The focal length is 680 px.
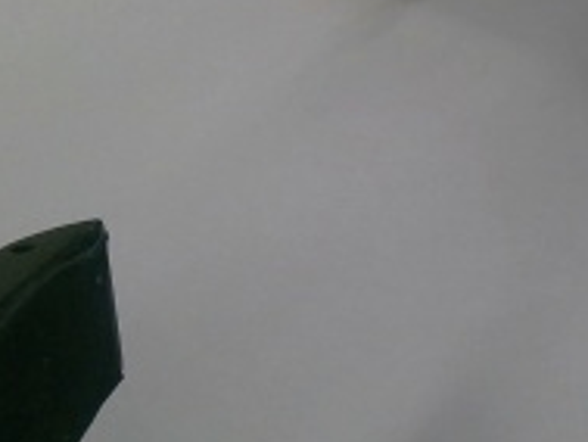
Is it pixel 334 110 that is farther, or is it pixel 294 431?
pixel 334 110

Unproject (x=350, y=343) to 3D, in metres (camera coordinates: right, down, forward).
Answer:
(0.016, 0.034, 0.187)

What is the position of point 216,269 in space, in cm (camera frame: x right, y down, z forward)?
(-2.3, 1.5, 21.0)

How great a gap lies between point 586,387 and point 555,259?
0.143 ft

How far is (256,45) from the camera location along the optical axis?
0.958 feet

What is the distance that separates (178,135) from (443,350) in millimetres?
129

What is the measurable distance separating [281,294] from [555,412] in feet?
0.274

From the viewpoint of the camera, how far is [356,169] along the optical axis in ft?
0.769

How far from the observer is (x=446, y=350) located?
182 millimetres

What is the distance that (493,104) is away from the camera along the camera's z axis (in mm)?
252

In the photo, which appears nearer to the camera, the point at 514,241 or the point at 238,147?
the point at 514,241

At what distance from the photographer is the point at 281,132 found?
25.2 cm

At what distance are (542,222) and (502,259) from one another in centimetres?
2.2

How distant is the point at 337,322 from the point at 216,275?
0.041m

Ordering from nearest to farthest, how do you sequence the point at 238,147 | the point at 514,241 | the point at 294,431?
the point at 294,431 < the point at 514,241 < the point at 238,147

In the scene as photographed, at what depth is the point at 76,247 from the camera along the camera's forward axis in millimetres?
90

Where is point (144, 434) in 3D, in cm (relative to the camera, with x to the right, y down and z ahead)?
(-3.7, 5.4, 17.6)

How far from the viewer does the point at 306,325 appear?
7.59 inches

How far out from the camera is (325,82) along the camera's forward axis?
0.886 feet

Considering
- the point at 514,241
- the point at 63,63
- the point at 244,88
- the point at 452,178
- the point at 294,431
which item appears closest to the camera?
the point at 294,431

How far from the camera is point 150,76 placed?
0.283 m

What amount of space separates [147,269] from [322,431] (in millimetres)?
77
